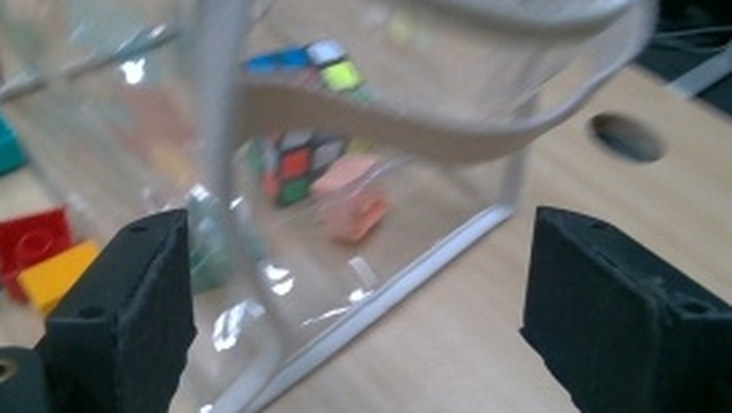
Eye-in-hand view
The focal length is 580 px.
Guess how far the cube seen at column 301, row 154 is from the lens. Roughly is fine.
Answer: The image puts the cube seen at column 301, row 154 at a depth of 28 cm.
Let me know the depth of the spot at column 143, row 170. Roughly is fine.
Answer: Looking through the camera, the spot at column 143, row 170 is about 31 cm away.
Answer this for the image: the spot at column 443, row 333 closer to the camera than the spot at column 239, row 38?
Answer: no
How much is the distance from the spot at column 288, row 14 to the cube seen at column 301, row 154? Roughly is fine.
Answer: The real-world distance between the spot at column 288, row 14 and the cube seen at column 301, row 154 is approximately 19 cm.
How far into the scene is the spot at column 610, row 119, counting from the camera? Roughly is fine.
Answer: The distance from the camera to the spot at column 610, row 119 is 42 cm.
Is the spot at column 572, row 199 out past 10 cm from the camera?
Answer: yes
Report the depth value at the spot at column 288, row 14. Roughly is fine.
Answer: The camera depth at the spot at column 288, row 14 is 43 cm.
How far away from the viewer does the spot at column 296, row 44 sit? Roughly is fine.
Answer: From where the picture was taken, the spot at column 296, row 44 is about 41 cm away.
